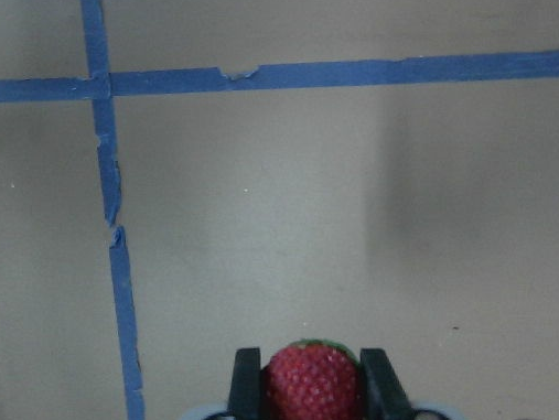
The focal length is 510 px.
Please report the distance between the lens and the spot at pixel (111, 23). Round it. Approximately 21 centimetres.
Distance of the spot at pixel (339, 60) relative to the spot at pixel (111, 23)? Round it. Close to 10 centimetres.
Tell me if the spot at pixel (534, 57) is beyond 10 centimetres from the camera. Yes
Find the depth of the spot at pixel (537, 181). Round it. The spot at pixel (537, 181) sits about 20 centimetres away.
